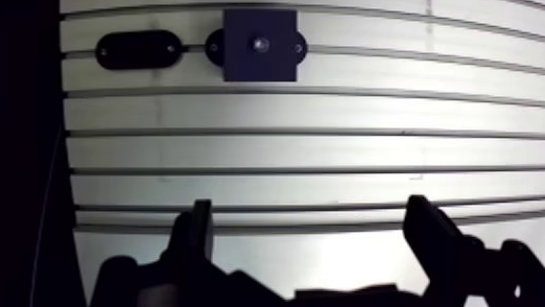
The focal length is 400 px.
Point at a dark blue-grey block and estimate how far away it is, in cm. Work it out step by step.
Location: (260, 58)
Edge pixels: (224, 45), (294, 45)
Span in the image = 294 - 224 = 70 px
True span ≈ 7.1 cm
Depth = focal length * true span / span in the image = 400 * 7.1 / 70 = 40.6 cm
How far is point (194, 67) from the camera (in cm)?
46.5
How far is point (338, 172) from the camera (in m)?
0.50
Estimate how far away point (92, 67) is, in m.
0.46
